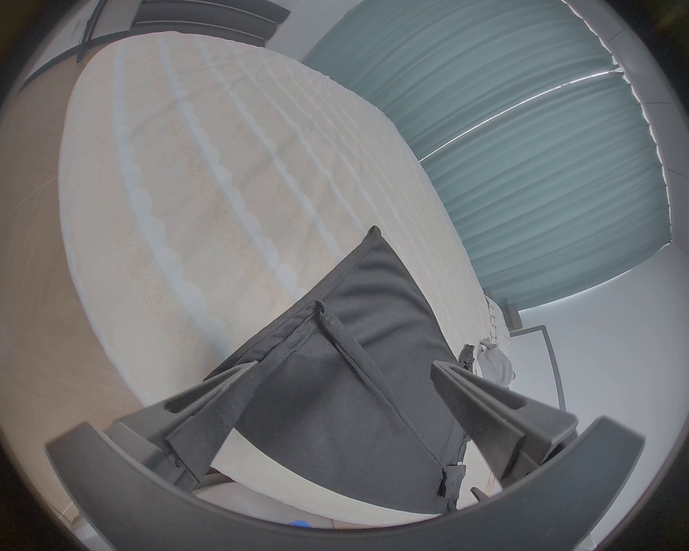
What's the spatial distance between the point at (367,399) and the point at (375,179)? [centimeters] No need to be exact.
41 centimetres

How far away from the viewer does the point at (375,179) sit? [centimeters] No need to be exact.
39 centimetres

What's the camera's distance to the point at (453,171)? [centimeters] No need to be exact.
125 centimetres

